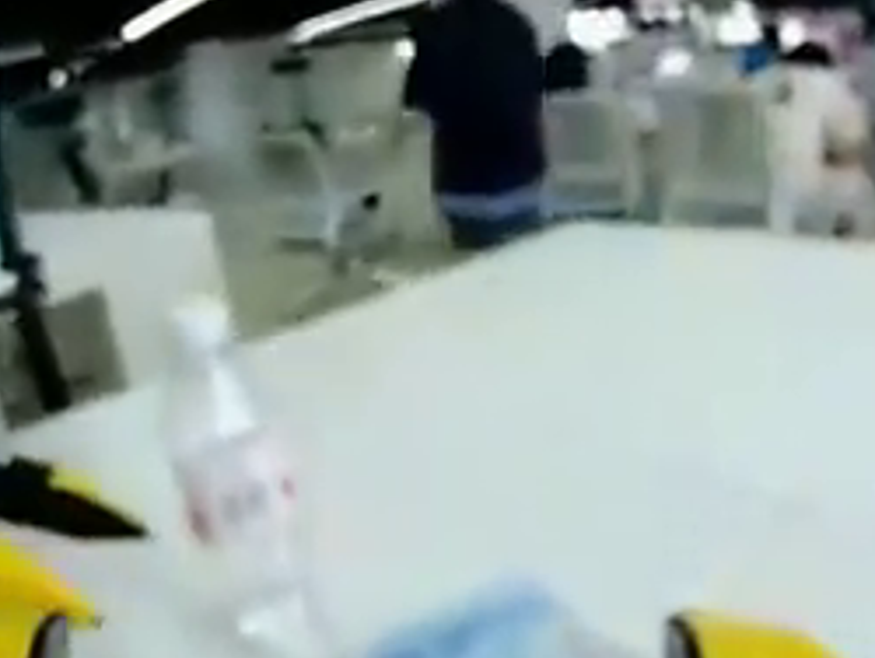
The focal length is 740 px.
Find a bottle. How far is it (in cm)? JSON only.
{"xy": [229, 463], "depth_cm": 33.0}
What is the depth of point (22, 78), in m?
4.787
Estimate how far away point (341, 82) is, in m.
5.383
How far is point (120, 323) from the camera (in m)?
2.136
